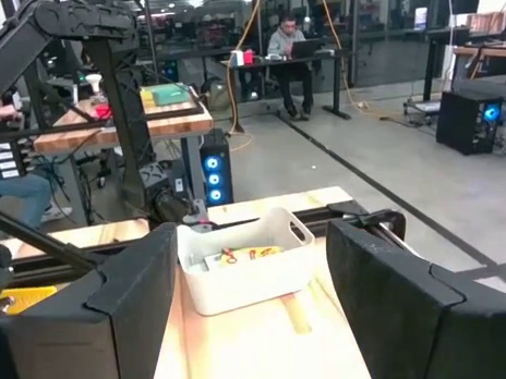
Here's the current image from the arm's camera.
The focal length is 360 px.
| the white bin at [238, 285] along-axis offset from the gripper tips (cm) | 30.6 |
| vertical gripper jog to the white bin in wrist frame (cm; use signs: + is down) | 24.8 |
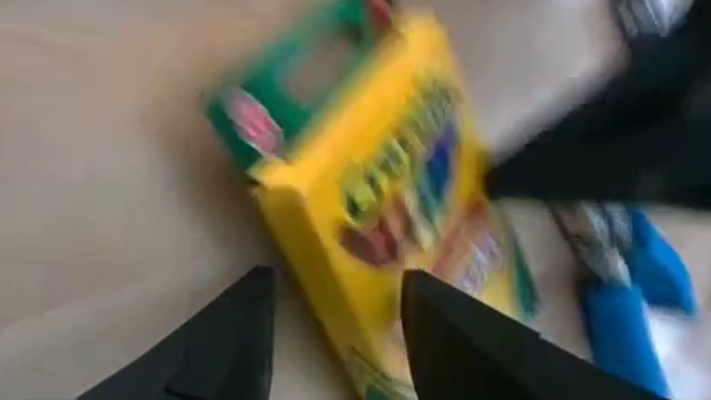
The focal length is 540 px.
| vertical gripper jog to the box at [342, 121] in wrist frame (cm; positive means down) | -3.4 |
